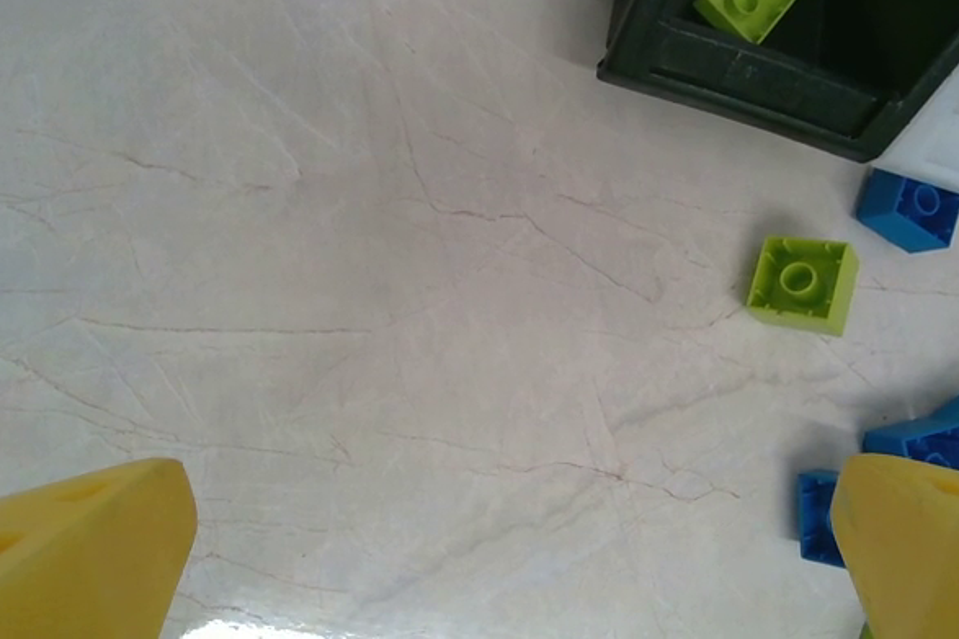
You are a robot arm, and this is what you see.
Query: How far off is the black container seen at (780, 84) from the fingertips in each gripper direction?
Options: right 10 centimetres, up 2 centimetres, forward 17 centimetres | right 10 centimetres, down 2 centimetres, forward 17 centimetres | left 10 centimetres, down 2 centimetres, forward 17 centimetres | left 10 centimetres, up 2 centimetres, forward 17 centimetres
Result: right 10 centimetres, up 2 centimetres, forward 17 centimetres
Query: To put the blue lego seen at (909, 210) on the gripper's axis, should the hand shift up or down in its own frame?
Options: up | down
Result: down
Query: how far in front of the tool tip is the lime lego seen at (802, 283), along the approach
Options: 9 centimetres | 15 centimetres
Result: 15 centimetres
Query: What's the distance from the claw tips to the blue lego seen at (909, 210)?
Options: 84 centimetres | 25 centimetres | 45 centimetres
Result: 25 centimetres
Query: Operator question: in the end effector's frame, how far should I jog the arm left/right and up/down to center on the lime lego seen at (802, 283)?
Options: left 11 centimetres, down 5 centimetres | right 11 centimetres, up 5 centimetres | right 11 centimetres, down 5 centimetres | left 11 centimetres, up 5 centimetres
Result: right 11 centimetres, down 5 centimetres
